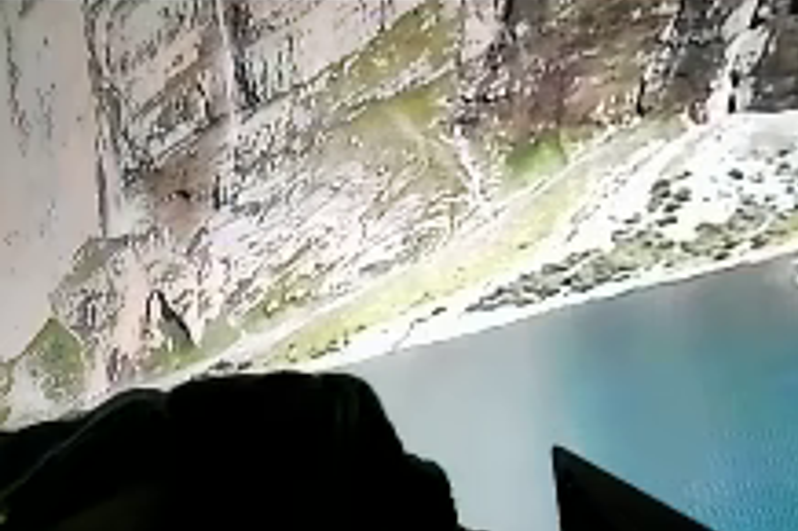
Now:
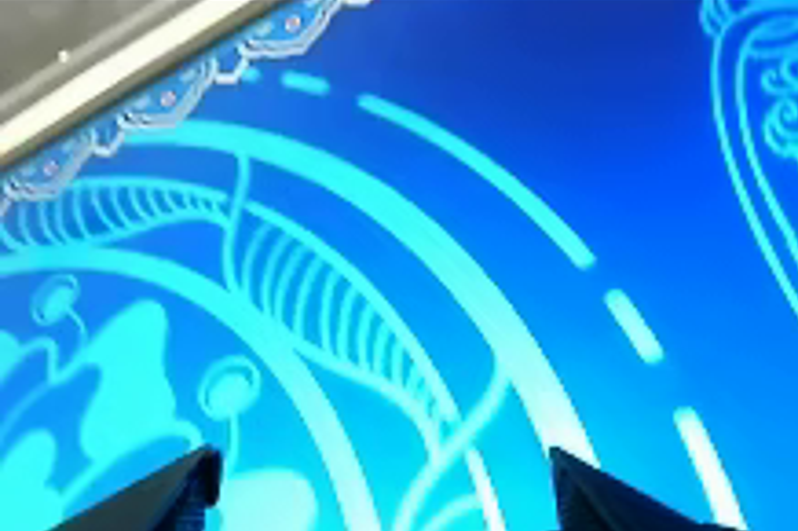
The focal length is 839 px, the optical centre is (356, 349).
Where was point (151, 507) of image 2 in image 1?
on the gripper
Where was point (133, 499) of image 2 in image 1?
on the gripper
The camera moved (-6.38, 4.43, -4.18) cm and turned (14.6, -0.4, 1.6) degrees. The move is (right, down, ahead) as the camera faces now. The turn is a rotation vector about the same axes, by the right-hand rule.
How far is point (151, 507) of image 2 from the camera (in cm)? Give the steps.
In image 1: it moves with the camera, so can't triangulate
Depth ≈ 15.9 cm
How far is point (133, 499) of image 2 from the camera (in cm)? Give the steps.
In image 1: it moves with the camera, so can't triangulate
Depth ≈ 16.2 cm
